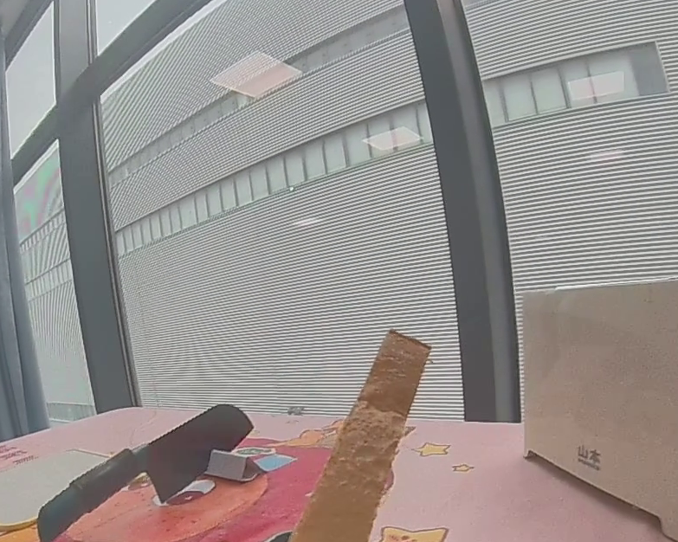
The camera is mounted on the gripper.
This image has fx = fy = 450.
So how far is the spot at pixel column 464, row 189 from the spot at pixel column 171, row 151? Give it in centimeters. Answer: 106.1 centimeters
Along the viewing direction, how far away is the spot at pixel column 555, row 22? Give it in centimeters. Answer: 80.3 centimeters
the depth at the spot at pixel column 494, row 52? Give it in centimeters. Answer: 87.2 centimeters
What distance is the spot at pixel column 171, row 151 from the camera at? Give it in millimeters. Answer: 1496 millimeters
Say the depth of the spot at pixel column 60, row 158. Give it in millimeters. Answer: 1735 millimeters
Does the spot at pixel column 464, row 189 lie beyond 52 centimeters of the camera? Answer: yes
